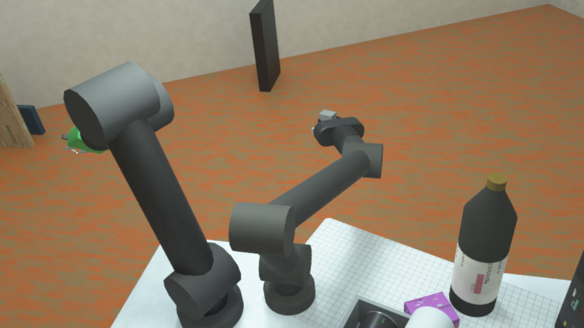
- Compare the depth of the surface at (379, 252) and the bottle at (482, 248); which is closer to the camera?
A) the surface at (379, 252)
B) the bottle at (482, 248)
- B)
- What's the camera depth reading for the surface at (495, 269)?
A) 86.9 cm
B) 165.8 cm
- A)
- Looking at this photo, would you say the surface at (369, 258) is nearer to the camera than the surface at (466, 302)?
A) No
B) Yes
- A)
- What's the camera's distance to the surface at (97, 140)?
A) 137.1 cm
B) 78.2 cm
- B)
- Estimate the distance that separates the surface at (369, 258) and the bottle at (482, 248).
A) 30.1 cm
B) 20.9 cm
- A)
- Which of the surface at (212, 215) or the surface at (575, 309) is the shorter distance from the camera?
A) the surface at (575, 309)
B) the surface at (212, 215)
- A)
